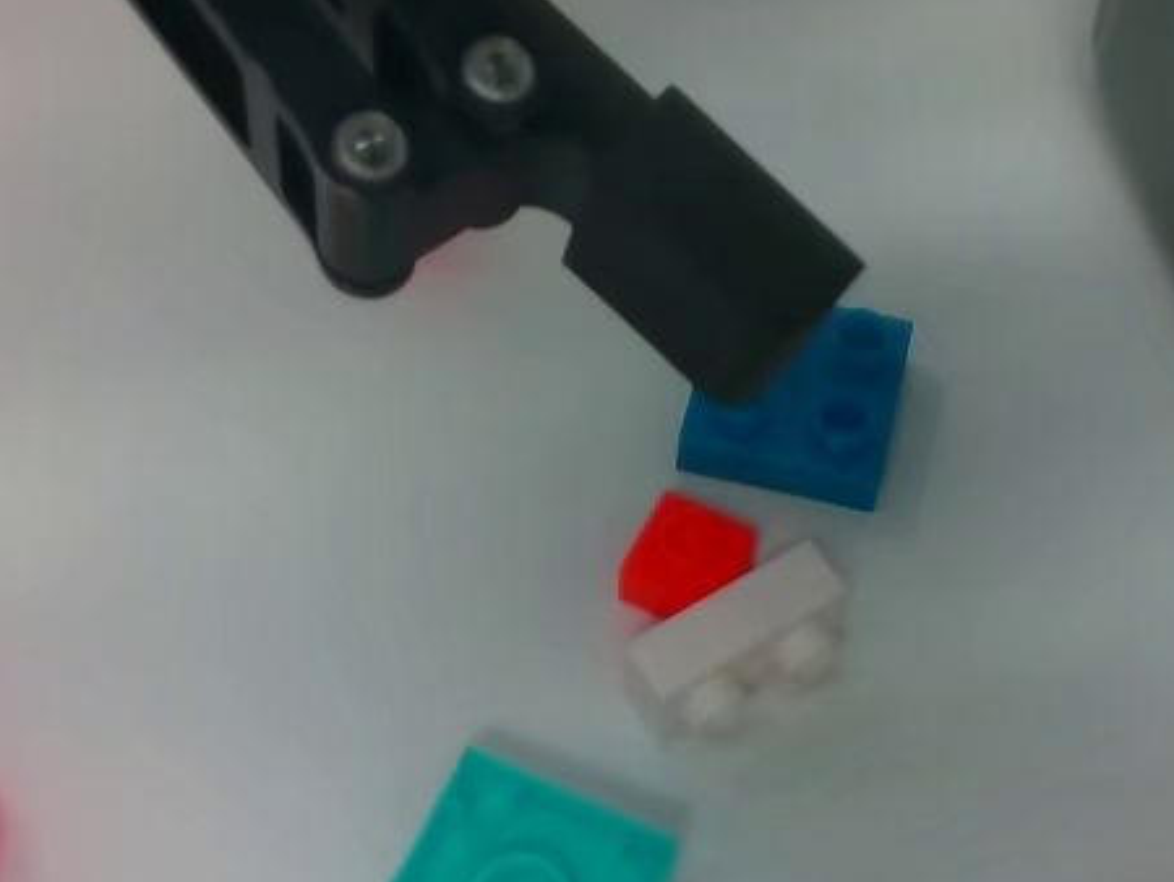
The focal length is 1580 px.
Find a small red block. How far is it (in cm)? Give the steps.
Position in the image: (687, 554)
Edge pixels: (661, 616), (716, 506)
Apparent size = √((716 - 661)² + (616 - 506)²) = 123 px
Actual size ≈ 1.8 cm
Depth = focal length × actual size / apparent size = 1580 × 1.8 / 123 = 23.1 cm
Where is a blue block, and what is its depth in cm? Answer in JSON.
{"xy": [807, 410], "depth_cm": 24.0}
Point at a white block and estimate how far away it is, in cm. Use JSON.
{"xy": [739, 648], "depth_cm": 21.6}
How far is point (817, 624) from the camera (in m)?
0.22
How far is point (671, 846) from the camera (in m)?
0.21
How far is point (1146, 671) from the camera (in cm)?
23.0
